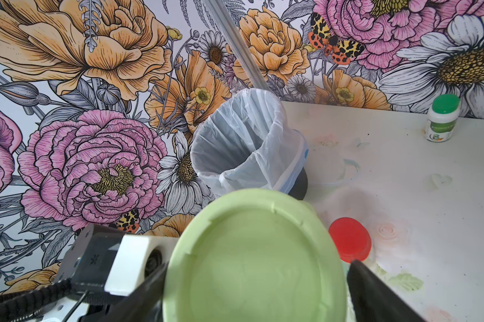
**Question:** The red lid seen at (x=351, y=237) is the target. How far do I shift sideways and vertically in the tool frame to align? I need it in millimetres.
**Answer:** 155 mm right; 169 mm down

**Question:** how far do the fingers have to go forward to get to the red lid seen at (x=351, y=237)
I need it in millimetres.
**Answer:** 178 mm

